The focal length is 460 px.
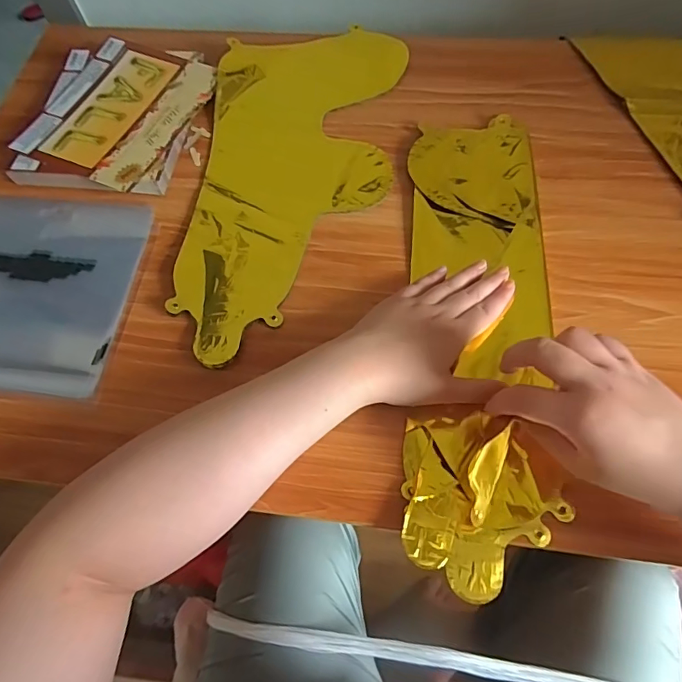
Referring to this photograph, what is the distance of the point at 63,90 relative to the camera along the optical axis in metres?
0.51

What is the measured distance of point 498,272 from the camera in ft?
1.34

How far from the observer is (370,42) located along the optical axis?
0.54 metres

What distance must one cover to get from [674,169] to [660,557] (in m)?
0.36

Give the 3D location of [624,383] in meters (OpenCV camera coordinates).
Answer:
(0.176, 0.026, 0.286)

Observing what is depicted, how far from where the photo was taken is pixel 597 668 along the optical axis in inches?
19.16

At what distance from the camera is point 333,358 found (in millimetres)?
339

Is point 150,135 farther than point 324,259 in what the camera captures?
Yes

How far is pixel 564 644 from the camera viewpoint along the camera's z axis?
0.51 meters

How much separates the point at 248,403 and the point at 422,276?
0.646 feet

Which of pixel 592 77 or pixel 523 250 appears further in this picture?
pixel 592 77

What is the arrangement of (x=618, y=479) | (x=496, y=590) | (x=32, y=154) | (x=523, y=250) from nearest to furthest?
1. (x=618, y=479)
2. (x=496, y=590)
3. (x=523, y=250)
4. (x=32, y=154)

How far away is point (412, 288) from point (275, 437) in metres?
0.17

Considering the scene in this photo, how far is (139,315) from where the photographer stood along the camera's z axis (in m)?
0.42

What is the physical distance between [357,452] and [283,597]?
0.23 metres

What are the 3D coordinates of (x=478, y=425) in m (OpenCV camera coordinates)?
(0.107, 0.065, 0.359)

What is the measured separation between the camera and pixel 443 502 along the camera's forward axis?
34.2 centimetres

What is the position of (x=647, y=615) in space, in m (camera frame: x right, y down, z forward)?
(0.319, 0.286, 0.481)

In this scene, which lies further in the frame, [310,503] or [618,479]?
[310,503]

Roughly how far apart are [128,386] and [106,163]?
0.24 meters

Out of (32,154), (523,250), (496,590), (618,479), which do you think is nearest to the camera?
(618,479)

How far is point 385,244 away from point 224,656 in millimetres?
436

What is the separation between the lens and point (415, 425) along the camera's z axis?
368mm
